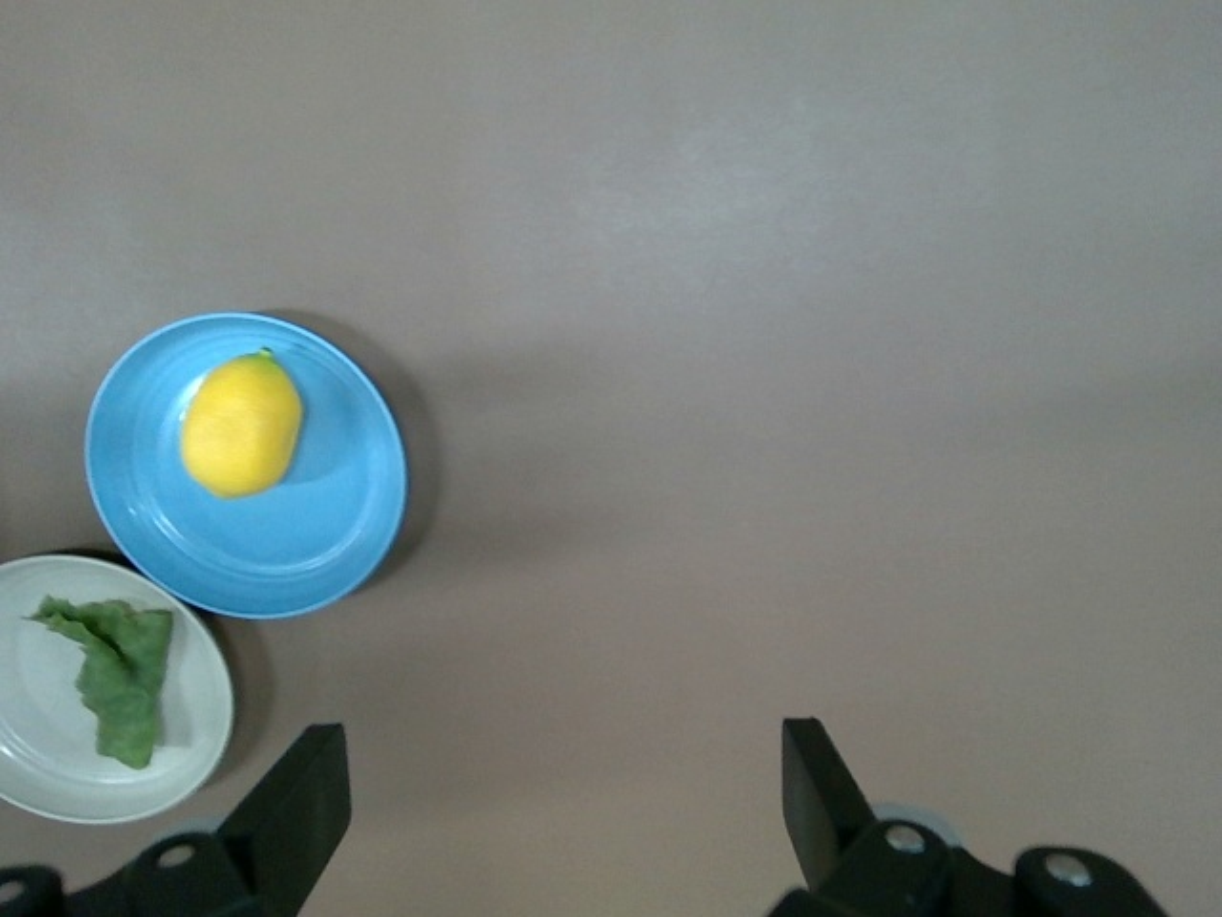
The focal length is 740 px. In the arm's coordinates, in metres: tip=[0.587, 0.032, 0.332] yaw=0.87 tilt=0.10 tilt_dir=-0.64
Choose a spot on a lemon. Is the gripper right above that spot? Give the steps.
Lemon: pixel (243, 411)
Going straight down, the gripper lands at: (591, 446)
Offset right in the picture ≈ -0.194 m
Offset up in the picture ≈ 0.034 m
Picture right, in the arm's axes = (cos(yaw), sin(yaw)) = (cos(0.87), sin(0.87)) = (0.645, 0.764)
Picture up, in the arm's axes = (-sin(yaw), cos(yaw)) = (-0.764, 0.645)
Move = offset right × picture right + offset up × picture up = -0.194 × (0.645, 0.764) + 0.034 × (-0.764, 0.645) = (-0.151, -0.126) m
Target = tip + move = (0.587, 0.032) + (-0.151, -0.126) = (0.436, -0.094) m
Length of the move = √((-0.151)² + (-0.126)²) = 0.197 m
Lined up (within 0.02 m)? 0.197 ≥ 0.02, so no
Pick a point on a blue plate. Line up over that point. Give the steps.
Blue plate: pixel (281, 553)
Going straight down, the gripper lands at: (591, 446)
Offset right in the picture ≈ -0.203 m
Offset up in the picture ≈ -0.065 m
Picture right, in the arm's axes = (cos(yaw), sin(yaw)) = (cos(0.87), sin(0.87)) = (0.645, 0.764)
Picture up, in the arm's axes = (-sin(yaw), cos(yaw)) = (-0.764, 0.645)
Move = offset right × picture right + offset up × picture up = -0.203 × (0.645, 0.764) + (-0.065) × (-0.764, 0.645) = (-0.081, -0.197) m
Target = tip + move = (0.587, 0.032) + (-0.081, -0.197) = (0.506, -0.165) m
Length of the move = √((-0.081)² + (-0.197)²) = 0.213 m
Lined up before moving (within 0.02 m)? 0.213 ≥ 0.02, so no
